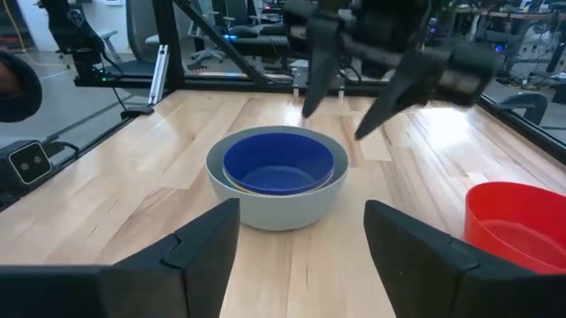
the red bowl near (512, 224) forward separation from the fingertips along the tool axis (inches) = 6
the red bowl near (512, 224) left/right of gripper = right
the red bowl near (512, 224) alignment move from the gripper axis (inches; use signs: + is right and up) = (9, -4)
